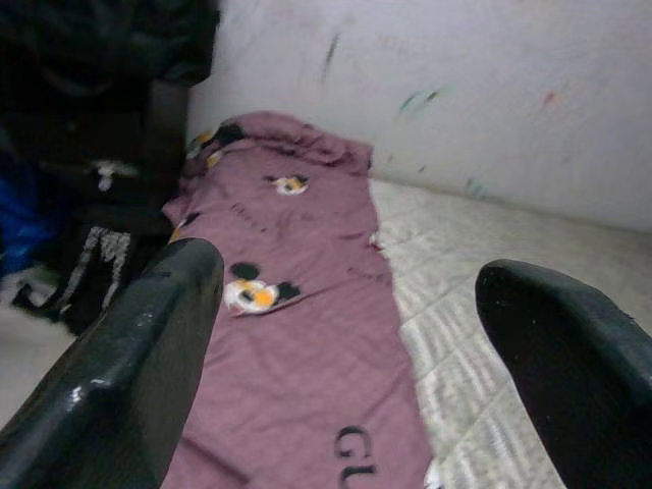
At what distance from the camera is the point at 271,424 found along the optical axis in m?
0.50

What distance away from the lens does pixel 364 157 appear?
1287 millimetres

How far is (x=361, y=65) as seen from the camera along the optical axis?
127.7cm

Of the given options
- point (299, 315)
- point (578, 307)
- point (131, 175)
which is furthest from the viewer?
point (131, 175)

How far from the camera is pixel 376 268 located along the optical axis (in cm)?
87.3

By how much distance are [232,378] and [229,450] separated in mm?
108

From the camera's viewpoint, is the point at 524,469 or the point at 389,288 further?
the point at 389,288

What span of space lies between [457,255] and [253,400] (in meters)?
0.72

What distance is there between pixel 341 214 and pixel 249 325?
47.2cm

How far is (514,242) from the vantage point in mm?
1242

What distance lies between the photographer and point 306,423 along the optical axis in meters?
0.51

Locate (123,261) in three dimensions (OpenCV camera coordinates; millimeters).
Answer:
(-501, 42, 1004)

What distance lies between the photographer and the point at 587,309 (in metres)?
0.07

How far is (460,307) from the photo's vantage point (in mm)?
857

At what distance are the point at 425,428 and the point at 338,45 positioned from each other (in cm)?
110.3

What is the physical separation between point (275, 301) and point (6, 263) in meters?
0.88

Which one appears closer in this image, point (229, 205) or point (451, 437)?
point (451, 437)

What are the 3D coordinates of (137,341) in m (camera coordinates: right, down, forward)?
(-0.028, 0.014, 0.060)

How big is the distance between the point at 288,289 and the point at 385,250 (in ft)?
1.08

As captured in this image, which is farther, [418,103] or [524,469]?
[418,103]

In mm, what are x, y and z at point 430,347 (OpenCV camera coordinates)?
(179, 182, 721)

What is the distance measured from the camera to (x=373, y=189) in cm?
133.3

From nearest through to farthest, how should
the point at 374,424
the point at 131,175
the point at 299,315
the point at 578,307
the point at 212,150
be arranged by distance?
1. the point at 578,307
2. the point at 374,424
3. the point at 299,315
4. the point at 131,175
5. the point at 212,150
